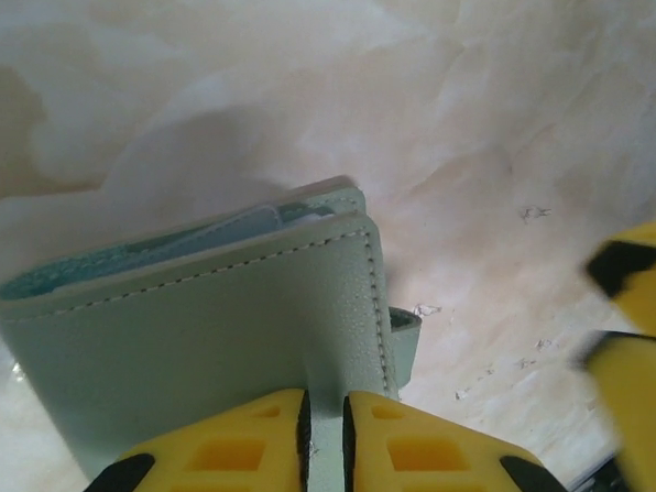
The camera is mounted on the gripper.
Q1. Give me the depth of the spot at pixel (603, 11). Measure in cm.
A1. 13.3

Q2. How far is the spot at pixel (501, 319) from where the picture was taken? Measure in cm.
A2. 17.0

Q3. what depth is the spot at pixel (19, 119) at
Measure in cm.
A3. 7.6

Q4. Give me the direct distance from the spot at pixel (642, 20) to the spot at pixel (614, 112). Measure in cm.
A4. 2.9

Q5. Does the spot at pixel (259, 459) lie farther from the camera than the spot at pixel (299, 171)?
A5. No.

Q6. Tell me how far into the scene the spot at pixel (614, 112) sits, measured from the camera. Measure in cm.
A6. 15.4

